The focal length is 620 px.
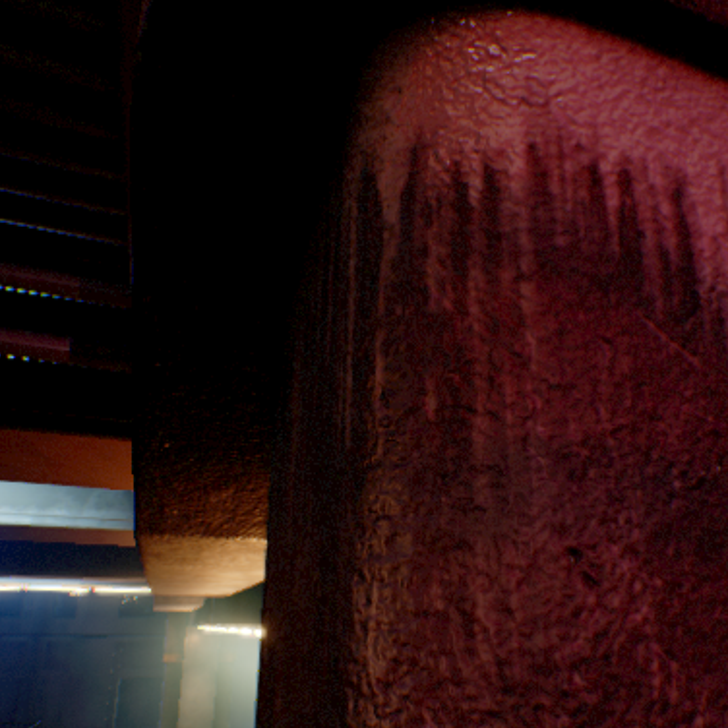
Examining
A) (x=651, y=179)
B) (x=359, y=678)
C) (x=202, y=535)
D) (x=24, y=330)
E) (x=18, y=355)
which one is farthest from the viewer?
(x=24, y=330)

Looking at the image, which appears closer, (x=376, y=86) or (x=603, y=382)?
(x=603, y=382)

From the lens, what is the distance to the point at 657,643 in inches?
43.1

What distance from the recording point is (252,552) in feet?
16.3

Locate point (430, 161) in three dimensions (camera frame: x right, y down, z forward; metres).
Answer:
(0.16, -0.45, 1.50)

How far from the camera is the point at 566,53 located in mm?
1644

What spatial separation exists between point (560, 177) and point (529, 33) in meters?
0.41

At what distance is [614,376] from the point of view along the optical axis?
1.31 metres

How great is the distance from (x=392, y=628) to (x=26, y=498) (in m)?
9.95

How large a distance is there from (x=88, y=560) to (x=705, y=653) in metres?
21.1

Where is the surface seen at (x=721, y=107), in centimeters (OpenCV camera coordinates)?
(99, -69, 177)

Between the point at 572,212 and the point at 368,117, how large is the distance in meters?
0.56

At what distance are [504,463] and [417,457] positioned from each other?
0.17 metres

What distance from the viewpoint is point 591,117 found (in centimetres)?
158

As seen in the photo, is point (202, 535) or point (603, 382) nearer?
point (603, 382)

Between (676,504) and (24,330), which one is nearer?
(676,504)

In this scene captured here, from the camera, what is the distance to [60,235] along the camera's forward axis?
5417 millimetres

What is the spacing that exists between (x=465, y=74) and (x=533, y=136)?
0.23m

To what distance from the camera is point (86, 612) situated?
36828 mm

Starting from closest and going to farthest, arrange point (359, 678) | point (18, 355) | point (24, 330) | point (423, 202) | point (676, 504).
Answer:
point (359, 678) → point (676, 504) → point (423, 202) → point (18, 355) → point (24, 330)

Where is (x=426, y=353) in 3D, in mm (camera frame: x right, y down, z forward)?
(136, -15, 1305)

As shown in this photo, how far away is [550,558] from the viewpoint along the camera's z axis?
112 cm

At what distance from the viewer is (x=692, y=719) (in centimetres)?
105
